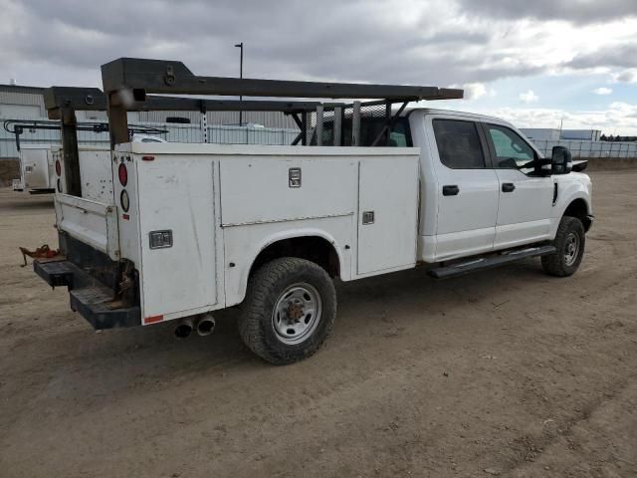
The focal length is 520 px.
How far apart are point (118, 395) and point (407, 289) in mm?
3764

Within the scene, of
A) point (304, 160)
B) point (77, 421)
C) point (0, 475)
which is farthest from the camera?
point (304, 160)

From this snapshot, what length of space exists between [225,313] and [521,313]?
10.5 feet

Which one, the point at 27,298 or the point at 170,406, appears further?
the point at 27,298

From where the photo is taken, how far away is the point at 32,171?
1366 cm

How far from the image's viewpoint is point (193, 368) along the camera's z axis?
13.8 feet

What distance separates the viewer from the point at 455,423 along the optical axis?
11.2 ft

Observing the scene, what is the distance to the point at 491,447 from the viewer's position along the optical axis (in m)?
3.14

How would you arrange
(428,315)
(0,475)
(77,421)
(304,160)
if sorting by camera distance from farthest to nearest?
(428,315) → (304,160) → (77,421) → (0,475)

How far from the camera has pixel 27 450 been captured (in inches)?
122

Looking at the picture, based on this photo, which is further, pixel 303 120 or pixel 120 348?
pixel 303 120

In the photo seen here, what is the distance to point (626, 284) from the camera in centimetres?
673

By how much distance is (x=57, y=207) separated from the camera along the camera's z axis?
4824 mm

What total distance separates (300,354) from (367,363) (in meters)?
0.57

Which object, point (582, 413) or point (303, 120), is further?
point (303, 120)

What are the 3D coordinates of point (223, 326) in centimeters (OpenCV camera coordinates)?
(-94, 86, 513)

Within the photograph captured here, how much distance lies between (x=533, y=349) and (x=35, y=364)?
4.26m

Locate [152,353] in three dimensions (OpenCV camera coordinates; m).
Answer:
(-1.44, 0.99, 4.50)

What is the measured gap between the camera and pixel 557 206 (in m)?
6.68

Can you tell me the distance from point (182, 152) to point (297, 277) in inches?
52.2

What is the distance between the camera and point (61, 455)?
305cm

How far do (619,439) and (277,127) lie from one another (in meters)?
25.3

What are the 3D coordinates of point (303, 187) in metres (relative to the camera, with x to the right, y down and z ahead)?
(-0.12, -0.40, 4.05)
